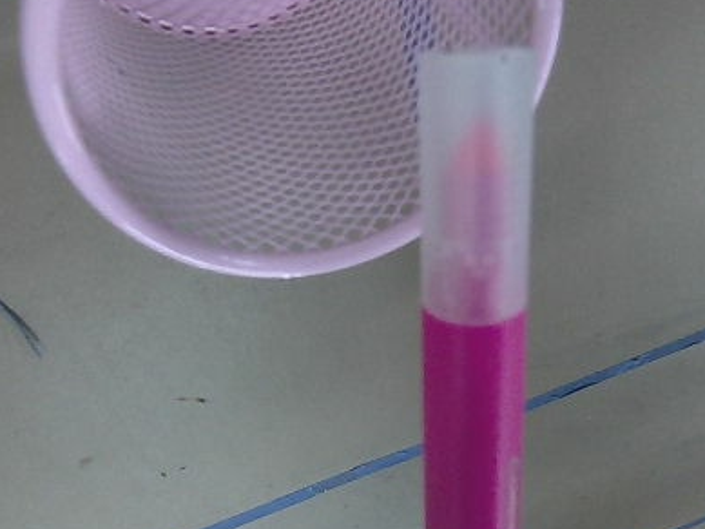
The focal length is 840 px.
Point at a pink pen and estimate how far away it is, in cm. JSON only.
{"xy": [472, 95], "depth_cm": 10.9}
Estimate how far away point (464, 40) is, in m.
0.17
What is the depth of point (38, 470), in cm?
33.1
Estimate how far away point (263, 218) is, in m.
0.17
